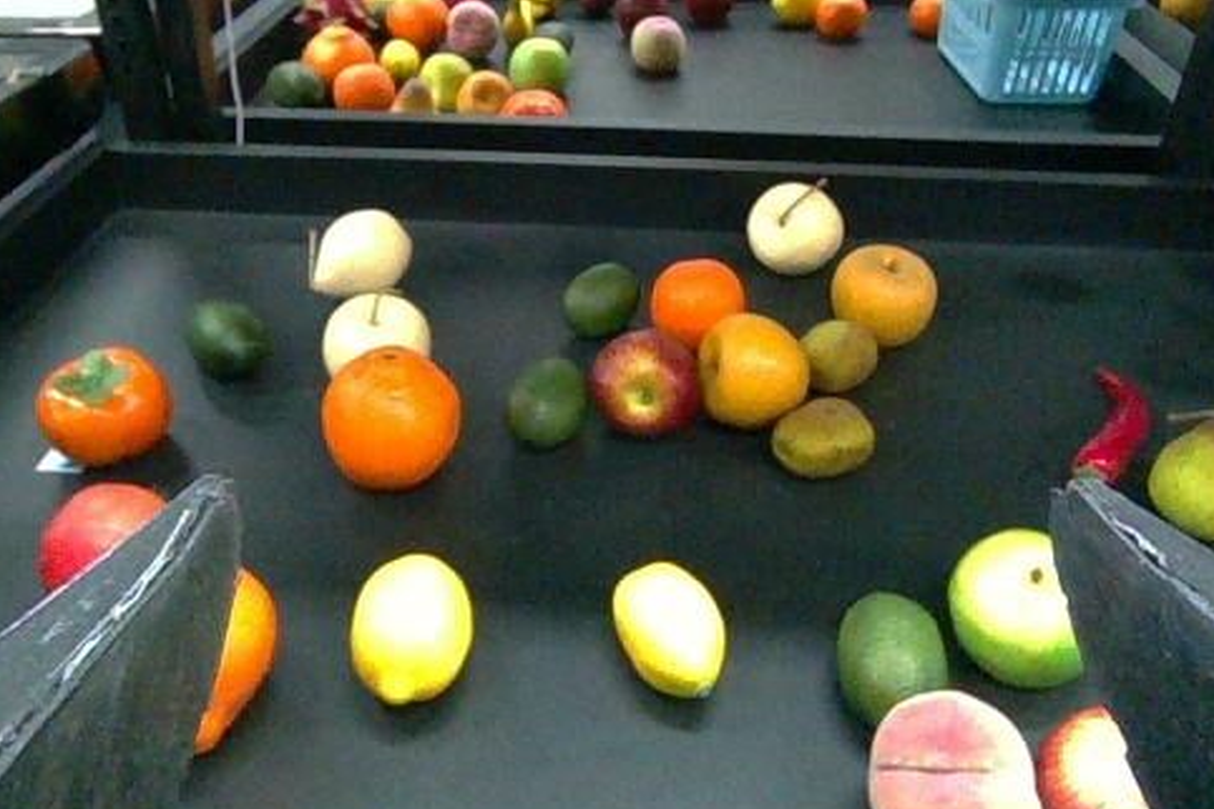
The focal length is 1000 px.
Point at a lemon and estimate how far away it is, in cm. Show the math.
Position in the image: (413, 606)
Opposite edges: (410, 556), (410, 702)
Span in the image = 702 - 556 = 146 px
Real span ≈ 8.0 cm
Distance from the camera = focal length · real span / span in the image = 1000 · 8.0 / 146 = 54.8 cm
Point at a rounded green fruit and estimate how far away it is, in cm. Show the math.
Position in the image: (546, 403)
Opposite edges: (534, 445), (559, 358)
Span in the image = √((559 - 534)² + (445 - 358)²) = 91 px
Real span ≈ 7.0 cm
Distance from the camera = focal length · real span / span in the image = 1000 · 7.0 / 91 = 76.9 cm
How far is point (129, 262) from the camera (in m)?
0.985
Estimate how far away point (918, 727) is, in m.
0.480
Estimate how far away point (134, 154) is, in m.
1.067
